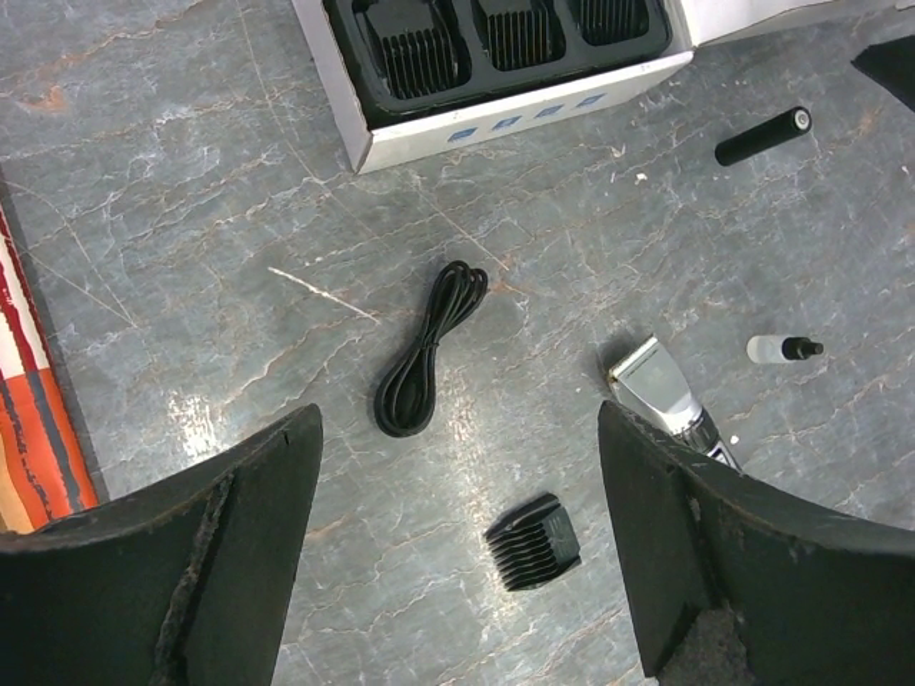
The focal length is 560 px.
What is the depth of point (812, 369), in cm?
43.7
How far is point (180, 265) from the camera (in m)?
0.30
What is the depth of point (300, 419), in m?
0.13
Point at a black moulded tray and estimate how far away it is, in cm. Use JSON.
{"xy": [421, 57], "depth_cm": 29.3}
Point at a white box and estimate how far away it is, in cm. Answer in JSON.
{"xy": [701, 22], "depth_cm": 33.3}
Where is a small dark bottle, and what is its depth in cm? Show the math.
Location: (792, 122)
Endpoints: (717, 159), (810, 115)
Size in pixels = √((810 - 717)² + (159 - 115)²) = 103 px
Physical size ≈ 6.6 cm
Distance from the camera = focal length · physical size / size in pixels = 560 · 6.6 / 103 = 35.9 cm
